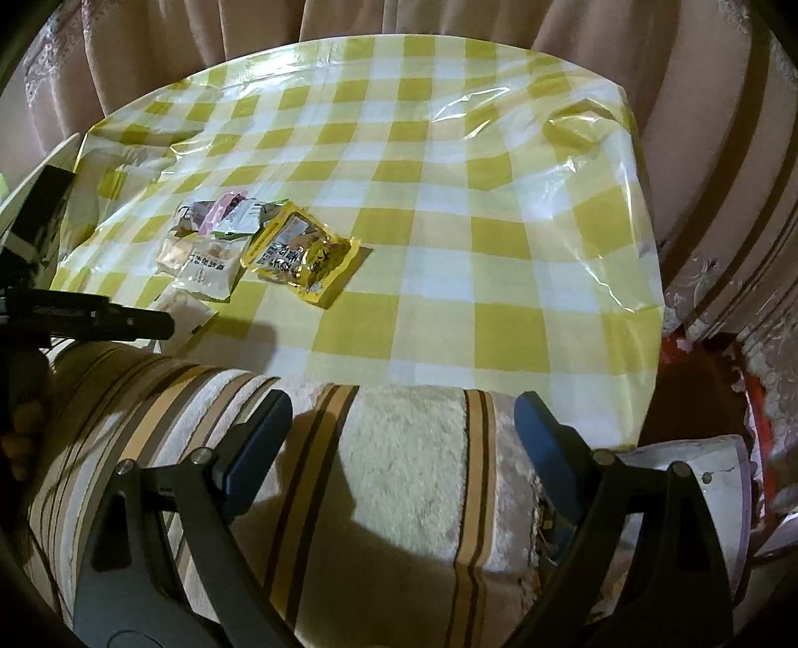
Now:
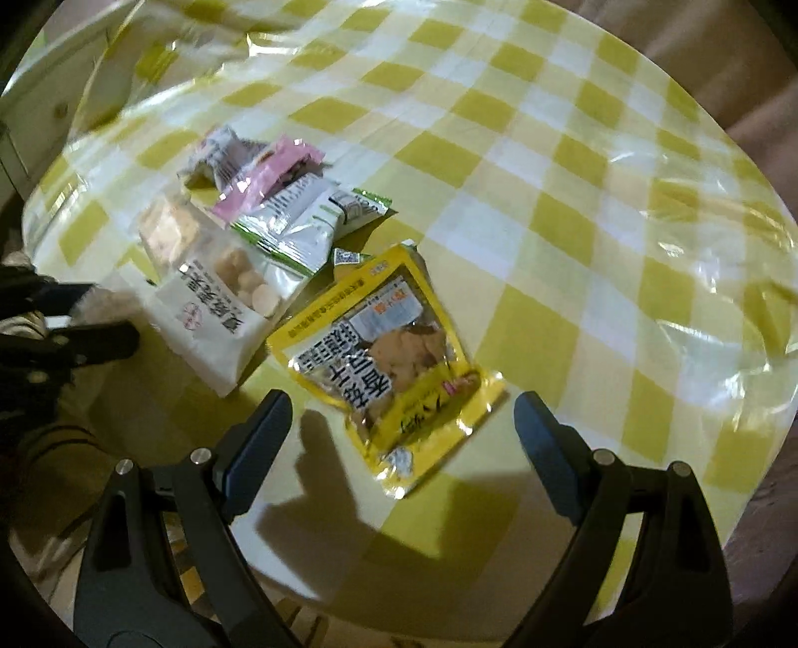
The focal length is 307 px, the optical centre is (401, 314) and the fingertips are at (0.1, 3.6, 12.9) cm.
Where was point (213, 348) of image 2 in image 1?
[214, 281]
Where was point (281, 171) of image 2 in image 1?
[226, 205]
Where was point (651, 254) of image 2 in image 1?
[470, 158]
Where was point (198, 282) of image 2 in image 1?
[199, 258]
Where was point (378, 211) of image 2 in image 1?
[282, 204]
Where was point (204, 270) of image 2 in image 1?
[201, 253]
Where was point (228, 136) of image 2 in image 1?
[191, 202]
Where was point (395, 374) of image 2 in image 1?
[300, 248]
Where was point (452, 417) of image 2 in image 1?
[338, 262]
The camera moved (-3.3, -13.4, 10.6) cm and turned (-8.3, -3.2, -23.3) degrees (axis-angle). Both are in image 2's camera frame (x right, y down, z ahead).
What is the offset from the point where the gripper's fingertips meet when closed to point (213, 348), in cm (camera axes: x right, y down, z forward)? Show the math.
Same point in image 1: (214, 281)
Lens distortion: too large to triangulate
Depth by eye ~ 11.8 cm
Right of the camera ~ -8.4 cm
Down from the camera ~ 1.5 cm
From the fingertips = (right, down, depth) - fingertips = (-8.4, 1.5, 11.8) - (0.1, 3.6, 12.9) = (-8.5, -2.1, -1.1) cm
Is that point where the fingertips would close? no
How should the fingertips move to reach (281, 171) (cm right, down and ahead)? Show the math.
Same point in image 1: (226, 205)
Lens distortion: too large to triangulate
Depth by eye ~ 15.6 cm
Right of the camera ~ -7.1 cm
Down from the camera ~ -8.4 cm
From the fingertips = (right, down, depth) - fingertips = (-7.1, -8.4, 15.6) - (0.1, 3.6, 12.9) = (-7.2, -12.0, 2.7) cm
Is that point where the fingertips would close? no
